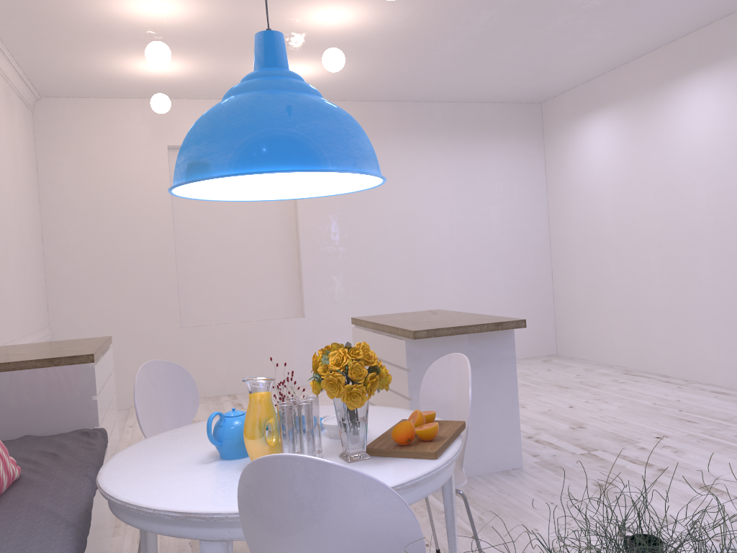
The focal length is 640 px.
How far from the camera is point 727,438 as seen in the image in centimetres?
387

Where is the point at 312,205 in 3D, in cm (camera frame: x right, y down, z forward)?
(-58, -73, 660)

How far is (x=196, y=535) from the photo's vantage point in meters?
1.56

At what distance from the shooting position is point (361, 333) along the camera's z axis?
13.6 ft

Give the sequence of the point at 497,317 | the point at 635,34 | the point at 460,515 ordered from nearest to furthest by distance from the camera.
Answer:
the point at 460,515 < the point at 497,317 < the point at 635,34

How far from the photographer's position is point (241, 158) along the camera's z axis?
1427 mm

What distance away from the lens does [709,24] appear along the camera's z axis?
201 inches

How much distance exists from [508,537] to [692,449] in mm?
1620

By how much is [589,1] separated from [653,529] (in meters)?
3.51

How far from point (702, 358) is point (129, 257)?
5223 millimetres

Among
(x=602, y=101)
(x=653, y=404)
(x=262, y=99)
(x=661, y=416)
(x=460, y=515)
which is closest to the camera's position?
(x=262, y=99)

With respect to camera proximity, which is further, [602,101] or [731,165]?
[602,101]

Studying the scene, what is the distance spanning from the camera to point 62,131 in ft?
19.4

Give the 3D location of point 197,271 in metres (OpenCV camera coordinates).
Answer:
(-1.71, -0.05, 6.39)

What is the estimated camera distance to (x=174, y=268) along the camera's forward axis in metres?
6.19

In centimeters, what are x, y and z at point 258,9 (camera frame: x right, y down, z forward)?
(-73, -177, 422)

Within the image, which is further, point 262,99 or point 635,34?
point 635,34

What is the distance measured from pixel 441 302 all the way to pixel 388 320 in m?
3.13

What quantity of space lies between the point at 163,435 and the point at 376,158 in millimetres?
1335

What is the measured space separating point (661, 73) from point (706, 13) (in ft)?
2.58

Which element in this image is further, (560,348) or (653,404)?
(560,348)

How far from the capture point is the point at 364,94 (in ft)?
21.4

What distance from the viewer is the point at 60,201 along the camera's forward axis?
19.3ft
